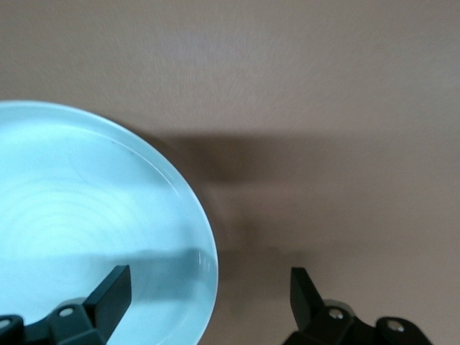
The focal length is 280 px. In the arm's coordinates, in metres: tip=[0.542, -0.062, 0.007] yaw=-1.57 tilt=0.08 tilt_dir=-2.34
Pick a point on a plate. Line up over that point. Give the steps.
Plate: at (86, 215)
Where the gripper would land: (213, 271)
Error right in the picture ≈ -0.073 m
Error up in the picture ≈ 0.036 m
Picture right, in the arm's axes = (cos(yaw), sin(yaw)) = (cos(-1.57), sin(-1.57)) = (0.001, -1.000)
Picture up, in the arm's axes = (-sin(yaw), cos(yaw)) = (1.000, 0.001)
Move = error right · picture right + error up · picture up = -0.073 · (0.001, -1.000) + 0.036 · (1.000, 0.001) = (0.036, 0.073) m
Target = tip + move = (0.542, -0.062) + (0.036, 0.073) = (0.578, 0.011) m
Distance to move = √(0.036² + 0.073²) = 0.081 m
Lined up before the move (within 0.02 m)? 0.081 ≥ 0.02, so no
